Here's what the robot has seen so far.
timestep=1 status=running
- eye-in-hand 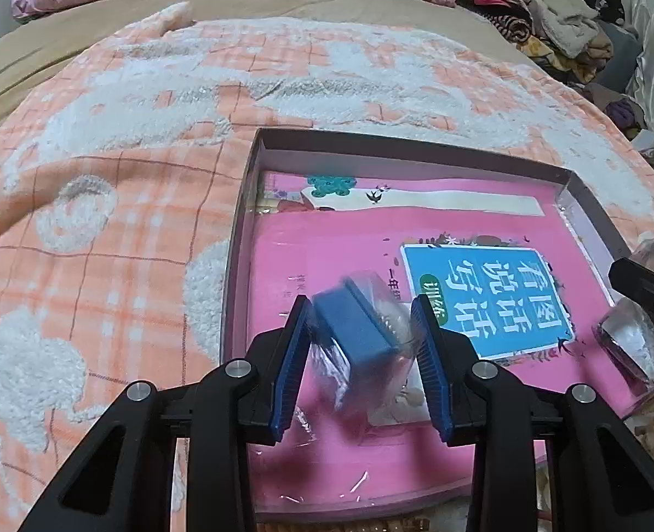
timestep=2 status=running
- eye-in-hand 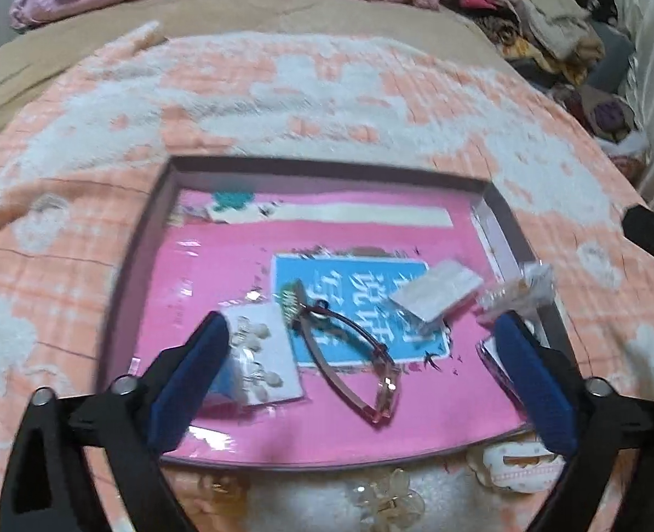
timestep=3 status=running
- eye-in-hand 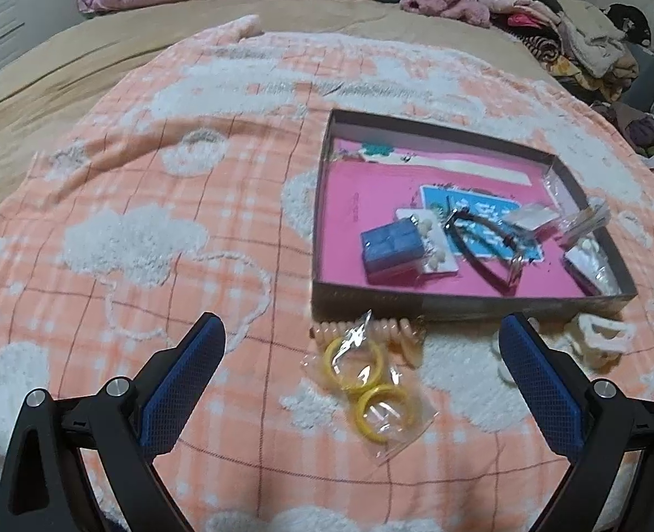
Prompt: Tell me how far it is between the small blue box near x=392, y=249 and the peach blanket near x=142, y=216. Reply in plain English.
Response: It comes to 217 mm.

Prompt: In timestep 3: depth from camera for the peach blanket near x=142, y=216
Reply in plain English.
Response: Its depth is about 269 mm.

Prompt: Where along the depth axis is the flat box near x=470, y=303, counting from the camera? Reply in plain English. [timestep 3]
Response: It's roughly 211 mm from the lens.

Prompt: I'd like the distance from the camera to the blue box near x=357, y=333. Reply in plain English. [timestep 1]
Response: It's roughly 107 mm from the lens.

